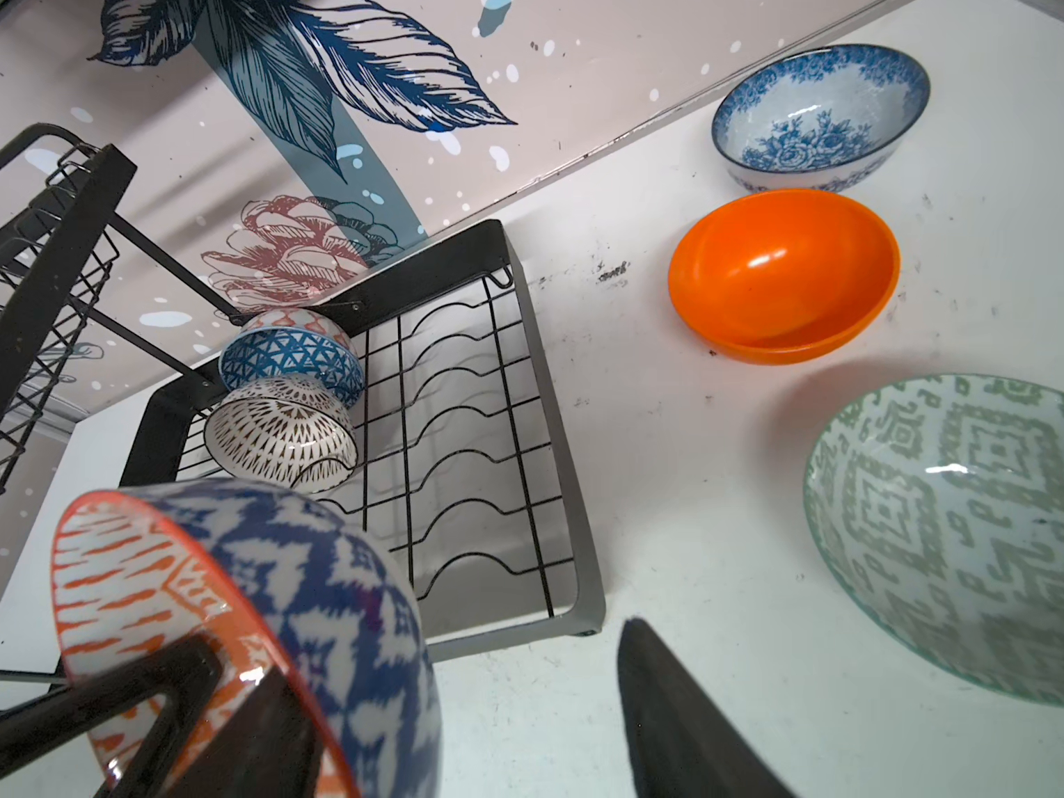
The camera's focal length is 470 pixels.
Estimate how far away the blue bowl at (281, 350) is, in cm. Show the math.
Real size ≈ 11.0 cm
Opposite edges: (223, 352), (363, 374)
Size in pixels = √((363 − 223)² + (374 − 352)²) = 142 px
Depth = focal length × real size ÷ size in pixels = 470 × 11.0 ÷ 142 = 36.4 cm
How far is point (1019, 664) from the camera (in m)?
0.180
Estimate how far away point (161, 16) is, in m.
0.393
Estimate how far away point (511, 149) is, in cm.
50.5
